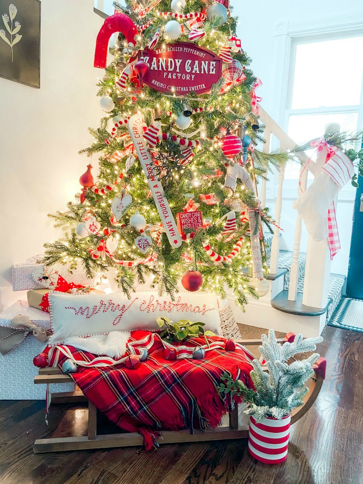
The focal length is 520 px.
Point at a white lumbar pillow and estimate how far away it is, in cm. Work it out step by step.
Pixel: (123, 315)
Opposite edges: (50, 322), (217, 306)
Size in pixels = √((217 - 50)² + (322 - 306)²) = 168 px
Physical size ≈ 71.2 cm
Depth = focal length · physical size / size in pixels = 520 · 71.2 / 168 = 220.4 cm
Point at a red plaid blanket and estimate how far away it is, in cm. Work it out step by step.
Pixel: (162, 387)
Opposite edges: (50, 362), (250, 384)
Size in pixels = √((250 - 50)² + (384 - 362)²) = 201 px
Physical size ≈ 75.6 cm
Depth = focal length · physical size / size in pixels = 520 · 75.6 / 201 = 195.6 cm
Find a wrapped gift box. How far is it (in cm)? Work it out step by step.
Pixel: (30, 283)
Opposite edges: (12, 277), (92, 279)
Size in pixels = √((92 - 12)² + (279 - 277)²) = 80 px
Physical size ≈ 38.9 cm
Depth = focal length · physical size / size in pixels = 520 · 38.9 / 80 = 252.8 cm
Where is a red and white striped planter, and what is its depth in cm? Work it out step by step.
Pixel: (269, 439)
Opposite edges: (264, 462), (274, 418)
Size in pixels = √((274 - 264)² + (462 - 418)²) = 45 px
Physical size ≈ 16.4 cm
Depth = focal length · physical size / size in pixels = 520 · 16.4 / 45 = 189.5 cm
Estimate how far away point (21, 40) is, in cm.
252.6
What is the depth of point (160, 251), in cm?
234.3
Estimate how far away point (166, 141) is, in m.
2.233
